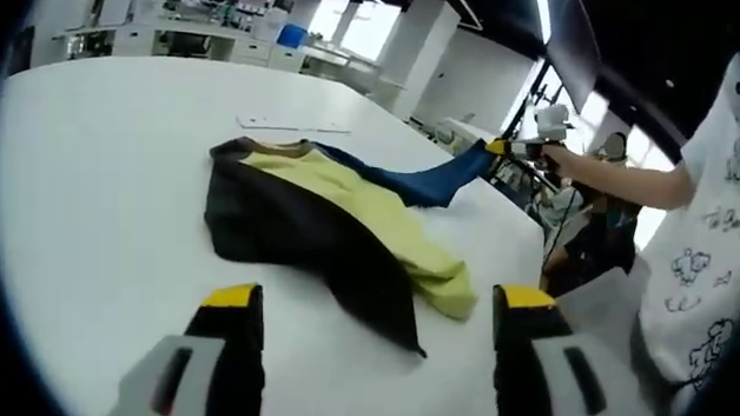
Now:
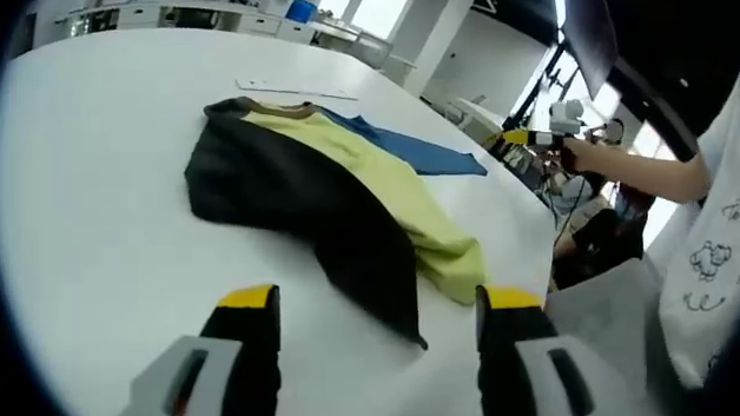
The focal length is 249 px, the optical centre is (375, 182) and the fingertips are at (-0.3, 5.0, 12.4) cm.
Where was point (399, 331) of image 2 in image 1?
[402, 345]
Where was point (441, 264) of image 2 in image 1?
[434, 287]
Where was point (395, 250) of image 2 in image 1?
[391, 278]
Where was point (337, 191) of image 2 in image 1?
[335, 226]
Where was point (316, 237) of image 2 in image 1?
[324, 269]
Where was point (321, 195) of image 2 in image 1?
[321, 231]
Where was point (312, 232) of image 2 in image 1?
[320, 265]
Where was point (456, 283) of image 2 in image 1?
[449, 302]
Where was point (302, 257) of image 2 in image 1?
[314, 287]
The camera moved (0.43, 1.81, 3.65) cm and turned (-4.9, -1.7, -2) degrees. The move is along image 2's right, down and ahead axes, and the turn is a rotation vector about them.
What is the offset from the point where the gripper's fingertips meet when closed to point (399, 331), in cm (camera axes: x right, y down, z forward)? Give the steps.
Match in image 1: (402, 345)
Lens distortion: too large to triangulate
Depth by eye ≈ 17.3 cm
Right of the camera ≈ 1.9 cm
Down from the camera ≈ 11.9 cm
Offset = (right, down, depth) - fingertips = (1.9, 11.9, 17.3) - (-0.3, 5.0, 12.4) = (2.2, 6.9, 4.9) cm
Between the fingers? no
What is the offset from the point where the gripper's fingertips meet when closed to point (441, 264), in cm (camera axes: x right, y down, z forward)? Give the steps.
Match in image 1: (434, 287)
Lens distortion: small
With the camera's turn undone = (434, 287) rotated by (4.9, 1.7, 2) degrees = (437, 265)
Parallax in x = 437 - 441 = -4 px, too small to triangulate
Depth by eye ≈ 22.1 cm
Right of the camera ≈ 6.2 cm
Down from the camera ≈ 7.7 cm
Offset = (right, down, depth) - fingertips = (6.2, 7.7, 22.1) - (-0.3, 5.0, 12.4) = (6.5, 2.7, 9.7) cm
Between the fingers? no
